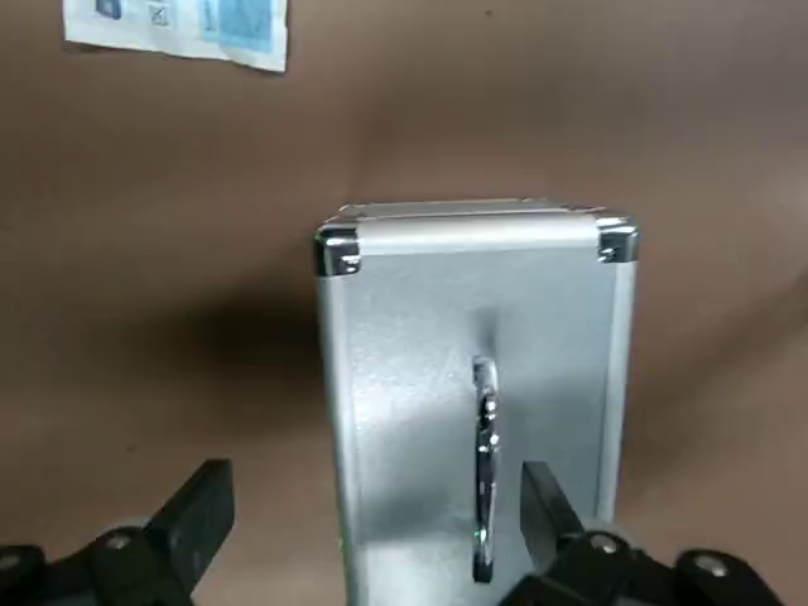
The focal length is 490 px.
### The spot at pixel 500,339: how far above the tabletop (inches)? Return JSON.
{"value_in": 6.1}

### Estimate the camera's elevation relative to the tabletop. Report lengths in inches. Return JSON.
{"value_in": 15.0}

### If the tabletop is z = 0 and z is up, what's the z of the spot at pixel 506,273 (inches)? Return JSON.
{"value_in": 6.1}

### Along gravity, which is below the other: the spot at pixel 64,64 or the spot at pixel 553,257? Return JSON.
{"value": "spot at pixel 64,64"}

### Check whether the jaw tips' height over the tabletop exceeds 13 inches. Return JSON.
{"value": false}

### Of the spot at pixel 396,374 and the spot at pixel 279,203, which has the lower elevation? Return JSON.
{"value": "spot at pixel 279,203"}

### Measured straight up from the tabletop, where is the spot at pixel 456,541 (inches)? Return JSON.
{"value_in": 6.0}

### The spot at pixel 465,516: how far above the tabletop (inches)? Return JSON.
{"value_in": 6.0}

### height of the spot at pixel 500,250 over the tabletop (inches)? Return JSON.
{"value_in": 6.1}

